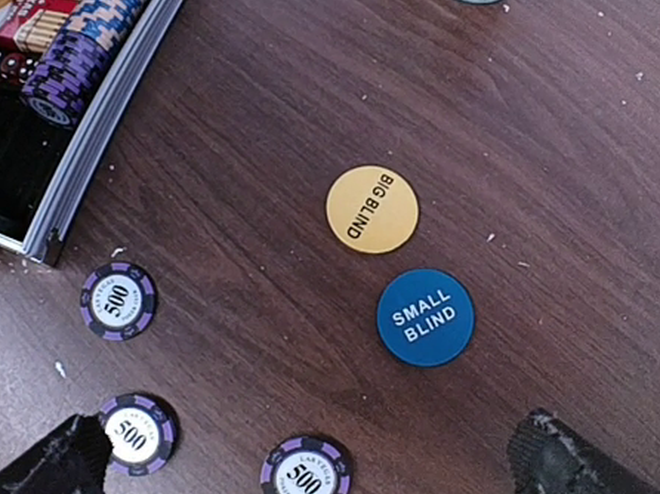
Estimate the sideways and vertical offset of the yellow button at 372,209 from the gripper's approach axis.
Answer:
right by 3.4cm and down by 2.8cm
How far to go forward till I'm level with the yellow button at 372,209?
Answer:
16.5cm
